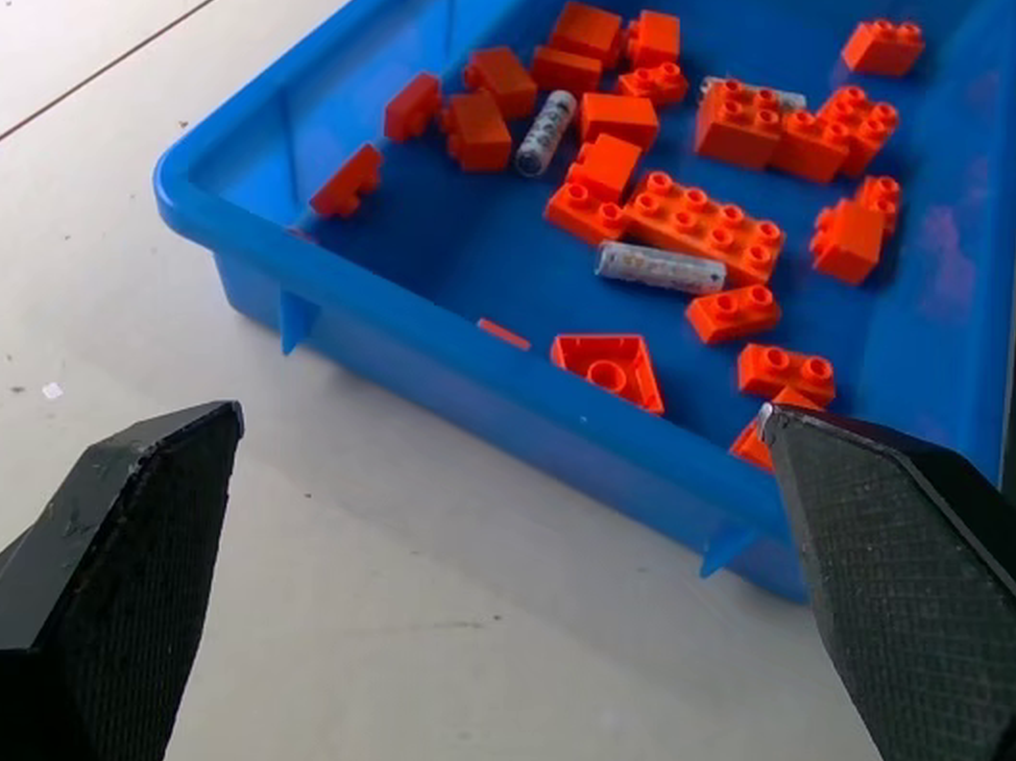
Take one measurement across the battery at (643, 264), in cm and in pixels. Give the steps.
True size ≈ 4.5 cm
Endpoints: (598, 256), (723, 280)
Apparent size = √((723 − 598)² + (280 − 256)²) = 127 px
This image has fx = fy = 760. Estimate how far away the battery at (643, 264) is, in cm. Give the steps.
Depth = focal length × true size / apparent size = 760 × 4.5 / 127 = 26.9 cm
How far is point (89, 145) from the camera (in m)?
0.277
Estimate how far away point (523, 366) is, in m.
0.186
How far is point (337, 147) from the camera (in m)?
0.273
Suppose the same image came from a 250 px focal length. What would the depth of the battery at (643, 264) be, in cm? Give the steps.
Depth = focal length × true size / apparent size = 250 × 4.5 / 127 = 8.9 cm
